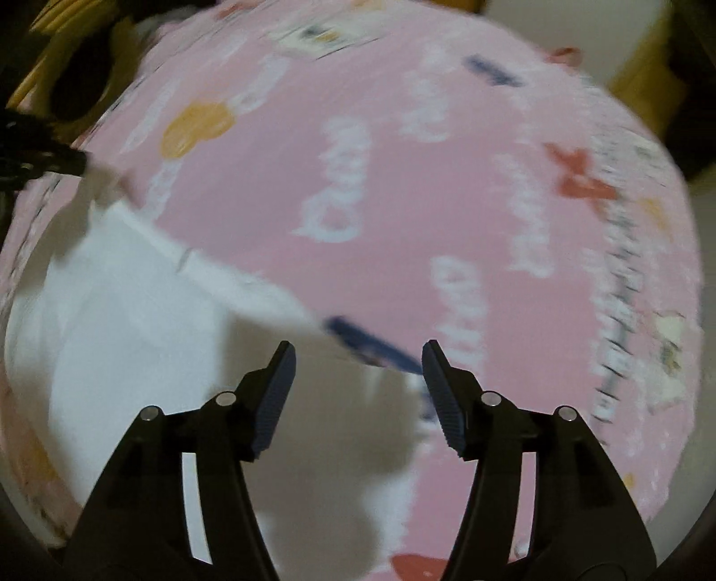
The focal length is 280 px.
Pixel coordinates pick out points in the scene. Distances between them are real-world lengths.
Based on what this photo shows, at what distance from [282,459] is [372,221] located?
0.243 meters

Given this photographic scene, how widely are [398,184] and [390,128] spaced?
0.314 ft

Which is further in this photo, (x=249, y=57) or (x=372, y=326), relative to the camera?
(x=249, y=57)

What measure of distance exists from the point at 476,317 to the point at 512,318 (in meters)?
0.044

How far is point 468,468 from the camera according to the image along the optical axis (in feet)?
0.690

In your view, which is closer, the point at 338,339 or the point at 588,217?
the point at 338,339

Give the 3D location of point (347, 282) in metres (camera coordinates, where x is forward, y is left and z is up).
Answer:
(0.257, 0.011, -0.003)

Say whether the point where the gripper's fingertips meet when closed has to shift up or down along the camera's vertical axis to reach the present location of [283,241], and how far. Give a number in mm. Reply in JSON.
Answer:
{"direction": "up", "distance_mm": 74}

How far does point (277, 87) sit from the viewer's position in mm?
338

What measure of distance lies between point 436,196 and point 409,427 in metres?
0.242

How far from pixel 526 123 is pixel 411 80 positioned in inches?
8.30

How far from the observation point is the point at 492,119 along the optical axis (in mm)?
350

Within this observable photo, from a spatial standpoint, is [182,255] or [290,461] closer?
[290,461]

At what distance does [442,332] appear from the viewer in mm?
250

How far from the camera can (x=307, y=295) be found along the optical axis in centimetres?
24.8

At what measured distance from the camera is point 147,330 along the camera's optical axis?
21.6 centimetres

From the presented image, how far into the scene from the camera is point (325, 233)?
269 mm

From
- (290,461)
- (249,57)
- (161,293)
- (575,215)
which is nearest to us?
(290,461)

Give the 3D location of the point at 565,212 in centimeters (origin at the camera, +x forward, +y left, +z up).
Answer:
(30.6, -29.2, 9.5)

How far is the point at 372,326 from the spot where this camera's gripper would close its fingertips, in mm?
116

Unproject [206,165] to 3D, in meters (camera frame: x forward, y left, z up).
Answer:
(0.286, 0.192, 0.142)

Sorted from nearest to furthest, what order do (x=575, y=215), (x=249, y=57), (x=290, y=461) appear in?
(x=290, y=461) < (x=575, y=215) < (x=249, y=57)

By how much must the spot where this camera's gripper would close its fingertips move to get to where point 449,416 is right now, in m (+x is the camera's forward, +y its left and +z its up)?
(-0.047, -0.029, -0.010)

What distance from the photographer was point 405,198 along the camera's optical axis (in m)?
0.289

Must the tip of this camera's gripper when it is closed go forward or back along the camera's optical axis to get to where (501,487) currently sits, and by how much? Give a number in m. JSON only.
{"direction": "back", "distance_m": 0.086}

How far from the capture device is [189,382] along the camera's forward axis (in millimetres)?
206

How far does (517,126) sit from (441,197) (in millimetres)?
242
